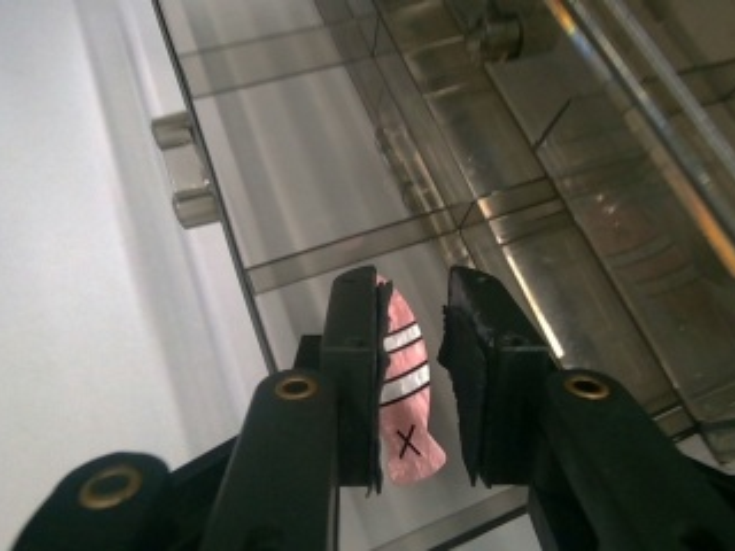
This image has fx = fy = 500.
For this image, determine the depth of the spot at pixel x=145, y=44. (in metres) about 0.21 metres
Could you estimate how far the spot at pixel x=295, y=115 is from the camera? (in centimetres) about 21 centimetres
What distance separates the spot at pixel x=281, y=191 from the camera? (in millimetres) about 190 millimetres
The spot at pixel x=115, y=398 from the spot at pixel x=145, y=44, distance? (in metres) about 0.15 metres
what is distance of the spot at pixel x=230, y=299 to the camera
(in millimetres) about 171 millimetres
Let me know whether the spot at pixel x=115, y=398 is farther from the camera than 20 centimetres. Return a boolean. false
